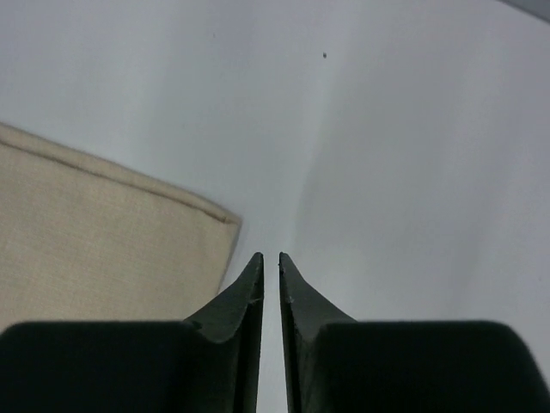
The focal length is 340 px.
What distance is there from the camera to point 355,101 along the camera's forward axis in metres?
0.218

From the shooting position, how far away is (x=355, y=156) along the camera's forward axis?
0.223m

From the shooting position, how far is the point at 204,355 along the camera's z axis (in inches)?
1.83

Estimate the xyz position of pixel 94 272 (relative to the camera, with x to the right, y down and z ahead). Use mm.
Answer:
(-109, 39, 203)

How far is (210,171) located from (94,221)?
75 mm

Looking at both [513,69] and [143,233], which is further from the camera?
[513,69]

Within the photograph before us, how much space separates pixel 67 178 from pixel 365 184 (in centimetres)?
18.5

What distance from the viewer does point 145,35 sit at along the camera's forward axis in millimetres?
193

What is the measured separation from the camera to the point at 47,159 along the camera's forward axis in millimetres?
192

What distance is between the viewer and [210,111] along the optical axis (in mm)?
204

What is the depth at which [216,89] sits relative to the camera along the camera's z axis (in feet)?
0.666

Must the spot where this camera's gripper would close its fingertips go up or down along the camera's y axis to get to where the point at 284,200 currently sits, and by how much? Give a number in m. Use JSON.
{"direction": "up", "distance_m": 0.025}

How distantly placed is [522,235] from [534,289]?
4.6 centimetres

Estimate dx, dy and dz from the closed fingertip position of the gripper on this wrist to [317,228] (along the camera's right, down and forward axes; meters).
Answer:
(0.031, -0.007, 0.075)

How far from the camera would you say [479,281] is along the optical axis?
25.1 centimetres

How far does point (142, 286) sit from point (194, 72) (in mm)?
135

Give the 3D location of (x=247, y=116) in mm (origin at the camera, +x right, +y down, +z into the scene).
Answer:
(-16, -56, 208)

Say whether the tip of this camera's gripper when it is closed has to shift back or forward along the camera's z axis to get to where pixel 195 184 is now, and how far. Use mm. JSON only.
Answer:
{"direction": "forward", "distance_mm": 58}

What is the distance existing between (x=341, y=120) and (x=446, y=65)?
0.274ft

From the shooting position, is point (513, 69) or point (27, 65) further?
point (513, 69)

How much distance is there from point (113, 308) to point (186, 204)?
79mm

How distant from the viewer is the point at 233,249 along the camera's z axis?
0.216 m

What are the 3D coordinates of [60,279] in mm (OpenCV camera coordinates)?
(-128, 43, 200)

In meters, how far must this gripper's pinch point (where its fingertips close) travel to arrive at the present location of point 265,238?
0.070

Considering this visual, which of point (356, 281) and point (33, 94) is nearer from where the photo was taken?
point (33, 94)
